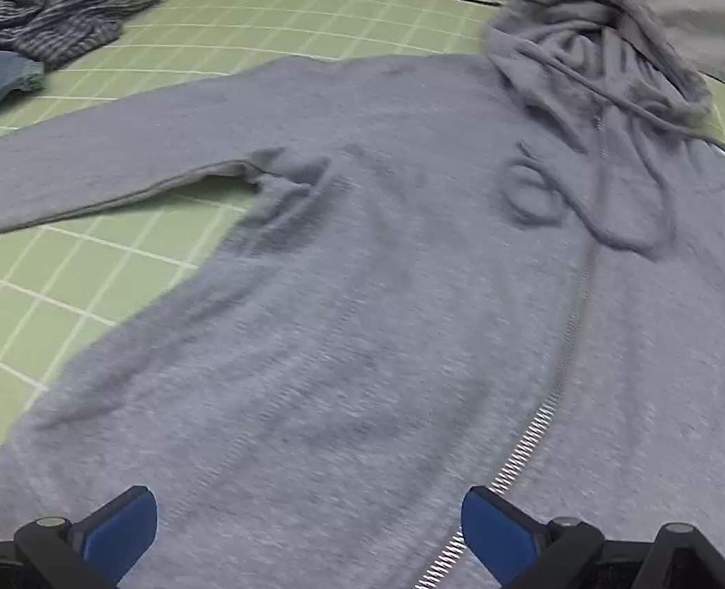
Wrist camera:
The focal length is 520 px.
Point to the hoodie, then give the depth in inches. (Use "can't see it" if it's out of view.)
<378, 309>, 9.6 inches
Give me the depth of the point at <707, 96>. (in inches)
14.5 inches.
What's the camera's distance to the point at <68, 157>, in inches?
13.3 inches.
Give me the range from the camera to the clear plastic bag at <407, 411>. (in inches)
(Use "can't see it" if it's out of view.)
can't see it
